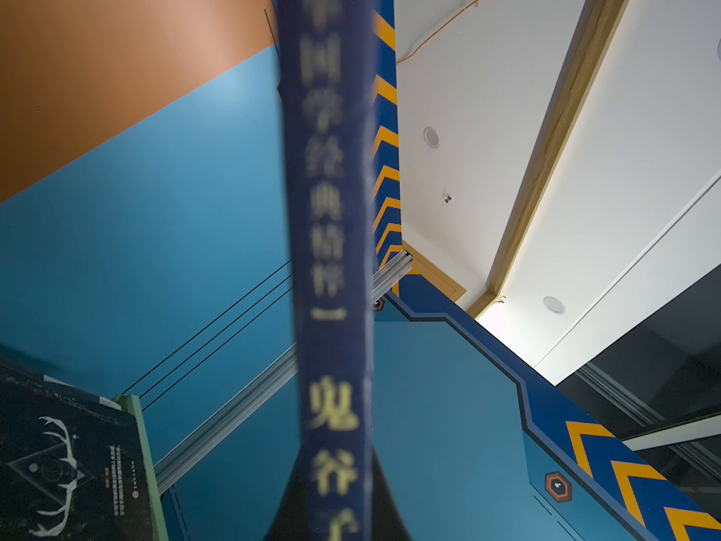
For this image, determine the depth of the spot at pixel column 556, row 195. Tell me briefly. 1648 millimetres from the camera.
When you look at this picture and think about how far things are from the camera, which would you say is nearer, the spot at pixel column 530, row 324 or the spot at pixel column 545, row 127? Tell me briefly. Looks like the spot at pixel column 545, row 127.
depth of the spot at pixel column 674, row 17
Tell me briefly. Estimated at 1002 millimetres.
How far back from the lens is the spot at pixel column 408, row 373? Tell me briefly. About 736 millimetres from the camera.
Checking: how far is the spot at pixel column 523, row 472 from my camera right now? Tell me briefly. The depth is 613 millimetres.
